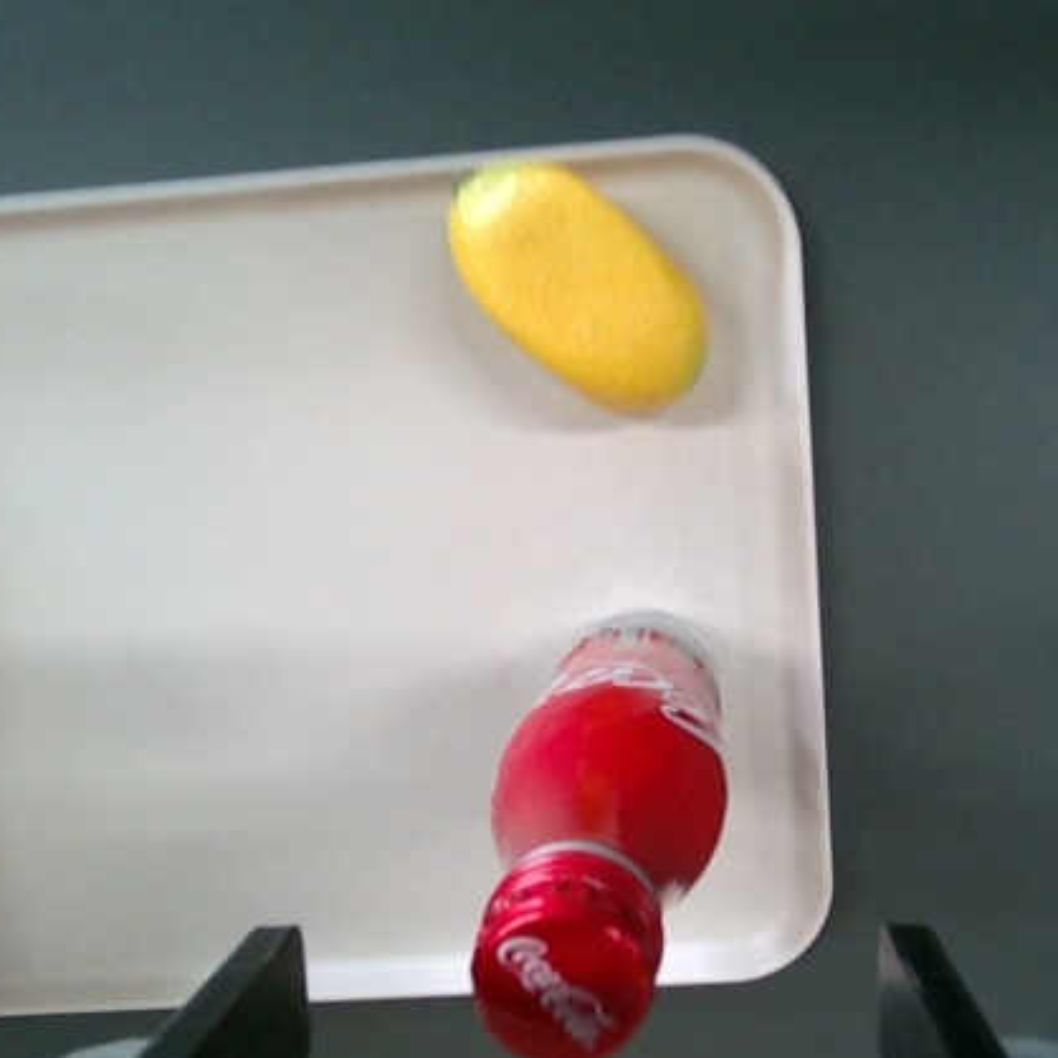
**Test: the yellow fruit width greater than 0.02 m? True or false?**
true

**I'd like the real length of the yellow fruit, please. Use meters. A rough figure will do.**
0.08 m

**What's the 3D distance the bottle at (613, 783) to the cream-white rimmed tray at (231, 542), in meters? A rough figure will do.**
0.19 m

